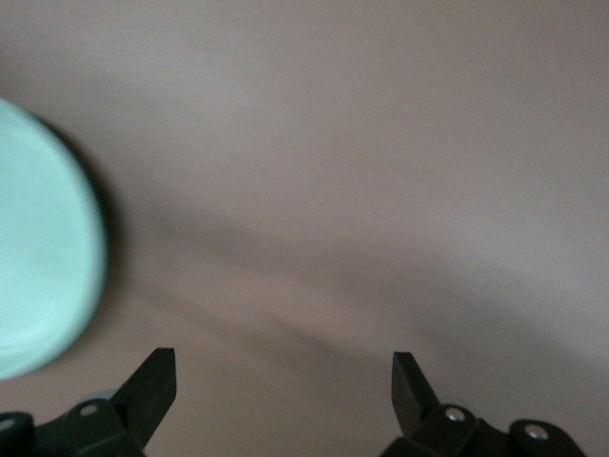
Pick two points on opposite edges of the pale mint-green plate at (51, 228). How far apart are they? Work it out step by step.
Physical size ≈ 15.4 cm
Edges: (52, 134), (52, 358)
Apparent size = 358 − 134 = 224 px
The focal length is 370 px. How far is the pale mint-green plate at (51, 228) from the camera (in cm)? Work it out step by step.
Distance from the camera = focal length × physical size ÷ apparent size = 370 × 15.4 ÷ 224 = 25.4 cm
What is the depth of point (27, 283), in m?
0.27
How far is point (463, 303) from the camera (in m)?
0.27
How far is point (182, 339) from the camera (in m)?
0.28
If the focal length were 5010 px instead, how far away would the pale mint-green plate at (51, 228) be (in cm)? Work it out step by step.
Distance from the camera = focal length × physical size ÷ apparent size = 5010 × 15.4 ÷ 224 = 344.4 cm
